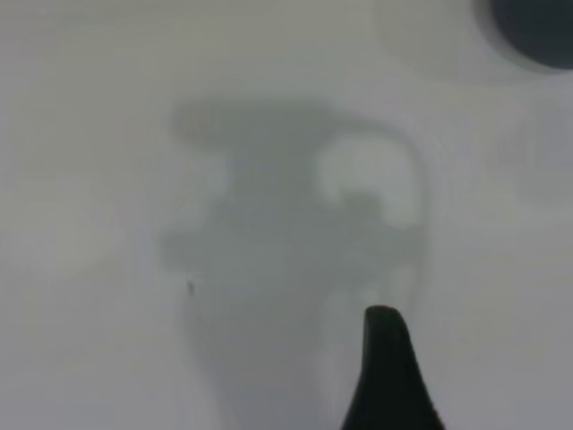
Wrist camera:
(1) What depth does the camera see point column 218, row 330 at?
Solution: 362 millimetres
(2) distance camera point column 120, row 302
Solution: 361 millimetres
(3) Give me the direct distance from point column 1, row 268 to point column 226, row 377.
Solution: 163 millimetres
